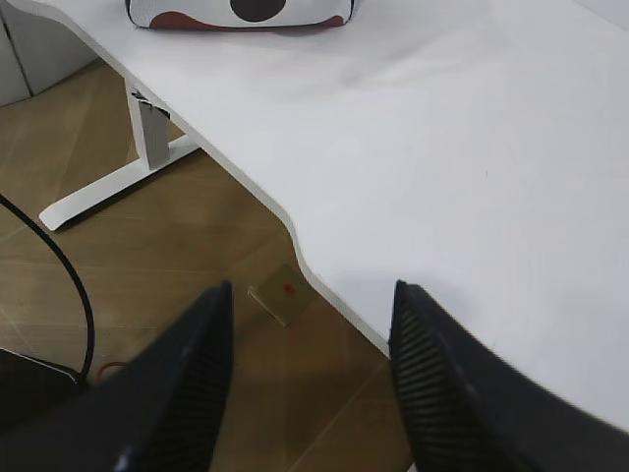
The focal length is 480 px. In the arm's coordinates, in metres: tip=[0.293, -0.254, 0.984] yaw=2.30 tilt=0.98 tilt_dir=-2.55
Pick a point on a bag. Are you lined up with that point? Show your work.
Bag: at (243, 19)
Spot straight below the gripper: (243, 431)
Gap right in the image ≈ -0.021 m
Gap up in the image ≈ 0.379 m
Image right, in the arm's axes = (cos(yaw), sin(yaw)) = (cos(2.30), sin(2.30)) = (-0.666, 0.746)
Image up, in the arm's axes = (-sin(yaw), cos(yaw)) = (-0.746, -0.666)
Move = gap right × image right + gap up × image up = -0.021 × (-0.666, 0.746) + 0.379 × (-0.746, -0.666) = (-0.269, -0.268) m
New position = tip + move = (0.293, -0.254) + (-0.269, -0.268) = (0.024, -0.522) m
Distance to move = √((-0.269)² + (-0.268)²) = 0.380 m
Lined up (within 0.02 m)? 0.380 ≥ 0.02, so no
